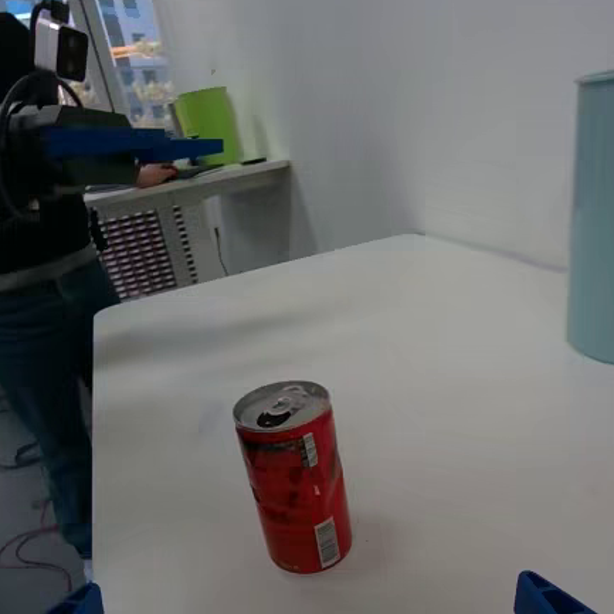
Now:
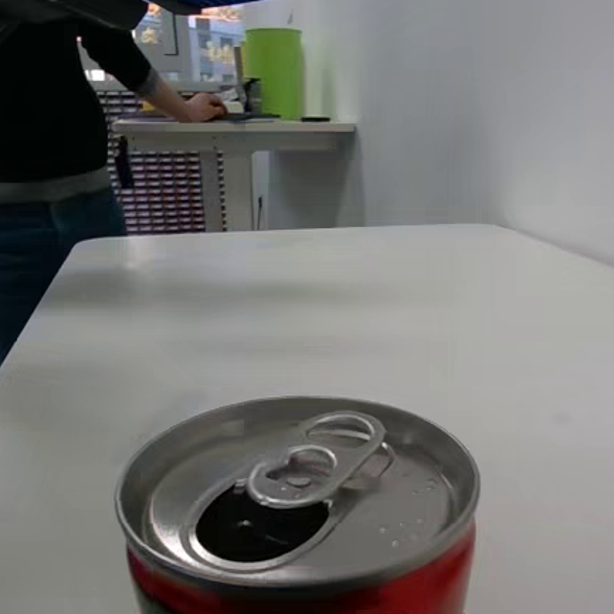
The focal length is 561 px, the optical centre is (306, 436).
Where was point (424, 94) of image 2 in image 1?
[338, 134]
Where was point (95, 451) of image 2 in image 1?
[171, 443]
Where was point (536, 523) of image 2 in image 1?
[417, 429]
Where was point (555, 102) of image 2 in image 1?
[432, 138]
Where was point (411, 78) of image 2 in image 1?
[326, 121]
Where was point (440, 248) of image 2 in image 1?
[368, 265]
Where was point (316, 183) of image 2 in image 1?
[265, 212]
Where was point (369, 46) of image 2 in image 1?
[286, 95]
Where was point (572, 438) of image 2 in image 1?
[443, 383]
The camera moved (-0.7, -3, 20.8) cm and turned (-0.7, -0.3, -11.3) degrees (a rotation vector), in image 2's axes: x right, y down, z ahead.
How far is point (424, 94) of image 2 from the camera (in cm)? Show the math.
Same point in image 1: (338, 134)
Lens distortion: too large to triangulate
Depth ~ 102.1 cm
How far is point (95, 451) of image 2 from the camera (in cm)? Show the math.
Same point in image 1: (171, 443)
Lens distortion: small
With the camera's turn undone = (171, 443) rotated by (0.7, 0.3, 11.3) degrees = (176, 410)
Disparity in x = 176 - 95 = 81 px
Pixels from centre = 176 - 306 = -130 px
Depth = (focal length * move right - pixels from centre * move ahead) / disparity = (561 * (-0.7) - (-130) * 20.8) / 81 = (-392.7 - (-2704)) / 81 = 2311.3 / 81 = 28.5 cm
